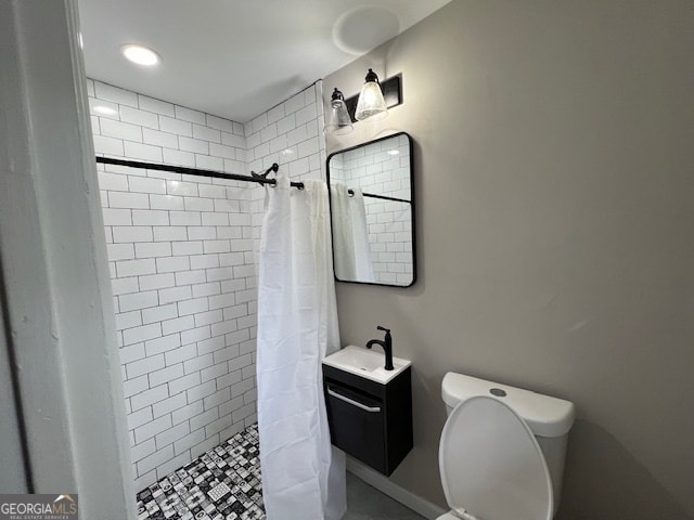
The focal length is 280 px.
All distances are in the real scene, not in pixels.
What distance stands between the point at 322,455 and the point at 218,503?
2.50ft

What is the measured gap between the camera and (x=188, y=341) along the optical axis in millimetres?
1946

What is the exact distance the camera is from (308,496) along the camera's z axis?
1409 millimetres

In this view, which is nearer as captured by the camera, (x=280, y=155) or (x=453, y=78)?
(x=453, y=78)

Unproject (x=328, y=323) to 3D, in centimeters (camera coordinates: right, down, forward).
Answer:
(-11, 37, 165)

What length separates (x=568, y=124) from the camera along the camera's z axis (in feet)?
3.23

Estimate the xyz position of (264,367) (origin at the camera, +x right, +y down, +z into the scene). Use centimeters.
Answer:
(-42, 55, 144)

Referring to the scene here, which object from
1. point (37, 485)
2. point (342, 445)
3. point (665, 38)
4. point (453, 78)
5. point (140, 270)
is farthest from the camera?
point (140, 270)

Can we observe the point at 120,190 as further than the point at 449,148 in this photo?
Yes

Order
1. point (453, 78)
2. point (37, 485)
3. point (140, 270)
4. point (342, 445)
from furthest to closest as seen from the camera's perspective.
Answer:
point (140, 270), point (342, 445), point (453, 78), point (37, 485)

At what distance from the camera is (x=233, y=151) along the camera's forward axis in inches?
87.5

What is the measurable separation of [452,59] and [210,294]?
2014mm

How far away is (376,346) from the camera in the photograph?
163cm

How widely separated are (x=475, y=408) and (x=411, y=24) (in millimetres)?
1646

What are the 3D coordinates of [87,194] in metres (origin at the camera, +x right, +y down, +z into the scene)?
(-0.27, -0.07, 0.29)

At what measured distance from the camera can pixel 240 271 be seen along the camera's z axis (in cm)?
225

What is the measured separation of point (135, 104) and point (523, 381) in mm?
2544

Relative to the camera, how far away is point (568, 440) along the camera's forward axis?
3.48ft

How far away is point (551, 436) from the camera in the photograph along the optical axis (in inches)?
36.8

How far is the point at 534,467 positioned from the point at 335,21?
187 cm

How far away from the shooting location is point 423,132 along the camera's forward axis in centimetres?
132

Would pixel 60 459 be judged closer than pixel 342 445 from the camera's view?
Yes

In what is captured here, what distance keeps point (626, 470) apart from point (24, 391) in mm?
1562
